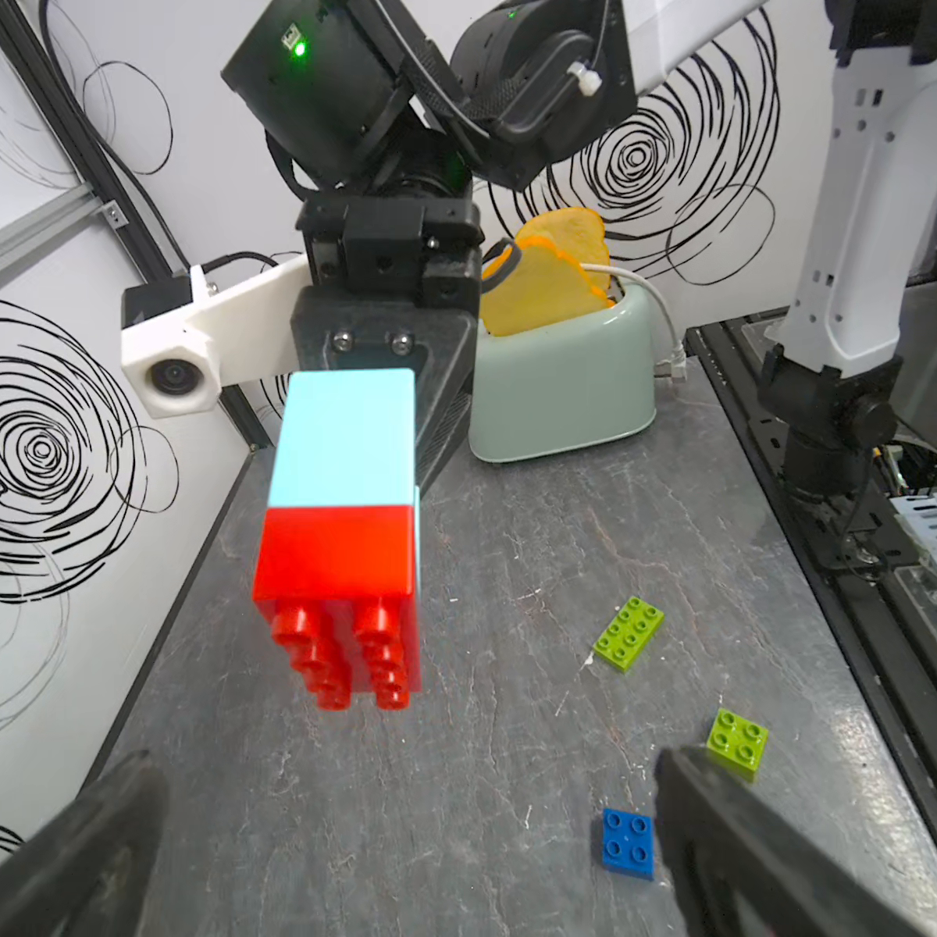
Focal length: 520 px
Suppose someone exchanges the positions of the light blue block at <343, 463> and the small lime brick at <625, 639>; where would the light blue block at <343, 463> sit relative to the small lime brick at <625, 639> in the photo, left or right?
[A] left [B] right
[B] right
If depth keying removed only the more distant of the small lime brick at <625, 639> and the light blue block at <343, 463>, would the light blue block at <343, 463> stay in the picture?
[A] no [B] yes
[B] yes
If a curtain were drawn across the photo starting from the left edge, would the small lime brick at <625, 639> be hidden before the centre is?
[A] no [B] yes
[A] no
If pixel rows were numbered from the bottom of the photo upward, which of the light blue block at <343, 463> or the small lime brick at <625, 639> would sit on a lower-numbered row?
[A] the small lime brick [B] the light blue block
[A] the small lime brick
